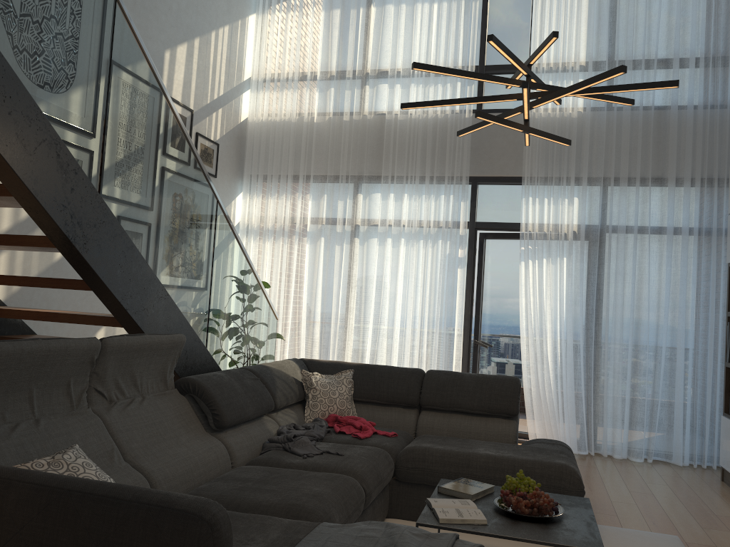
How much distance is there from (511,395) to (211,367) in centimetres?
191

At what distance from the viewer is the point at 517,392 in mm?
4142

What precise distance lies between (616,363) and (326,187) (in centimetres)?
318

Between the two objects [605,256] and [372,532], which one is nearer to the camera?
[372,532]

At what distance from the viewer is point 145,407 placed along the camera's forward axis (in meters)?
2.81

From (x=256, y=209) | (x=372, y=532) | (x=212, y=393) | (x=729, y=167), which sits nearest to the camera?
(x=372, y=532)

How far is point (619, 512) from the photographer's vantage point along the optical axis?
3.93 metres

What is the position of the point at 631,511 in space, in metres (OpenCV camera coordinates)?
(1.67, 1.49, 3.97)

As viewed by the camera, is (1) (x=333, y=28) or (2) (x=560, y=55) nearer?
(2) (x=560, y=55)

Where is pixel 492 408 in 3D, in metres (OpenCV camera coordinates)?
(0.83, 0.87, 4.09)

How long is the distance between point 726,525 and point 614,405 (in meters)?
1.70

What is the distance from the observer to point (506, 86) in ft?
10.1

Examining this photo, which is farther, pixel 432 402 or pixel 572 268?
pixel 572 268

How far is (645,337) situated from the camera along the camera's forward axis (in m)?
5.39

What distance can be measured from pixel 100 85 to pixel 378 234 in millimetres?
3619

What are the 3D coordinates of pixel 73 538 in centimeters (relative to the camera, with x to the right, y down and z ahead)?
(-76, 69, 164)

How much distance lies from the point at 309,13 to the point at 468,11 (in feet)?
5.48

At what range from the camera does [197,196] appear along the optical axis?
3556 mm

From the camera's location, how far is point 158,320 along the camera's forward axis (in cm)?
317

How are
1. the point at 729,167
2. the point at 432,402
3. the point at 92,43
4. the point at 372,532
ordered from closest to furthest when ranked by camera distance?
the point at 372,532, the point at 92,43, the point at 432,402, the point at 729,167

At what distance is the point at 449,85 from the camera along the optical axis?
20.1 feet

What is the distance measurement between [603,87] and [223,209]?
2247mm

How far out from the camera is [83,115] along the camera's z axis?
8.69 feet
